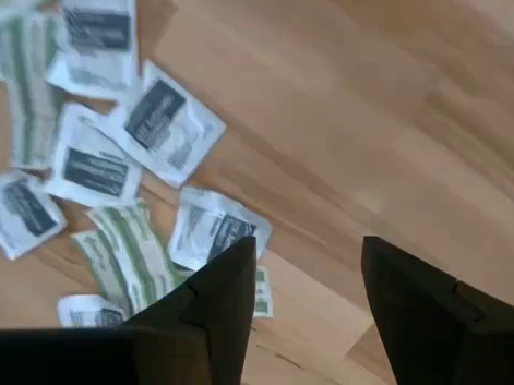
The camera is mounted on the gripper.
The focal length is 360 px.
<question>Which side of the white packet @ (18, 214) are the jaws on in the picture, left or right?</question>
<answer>Right.</answer>
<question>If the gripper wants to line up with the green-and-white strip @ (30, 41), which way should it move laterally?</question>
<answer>Left.</answer>
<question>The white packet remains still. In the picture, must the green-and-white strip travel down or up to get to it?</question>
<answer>Down.</answer>
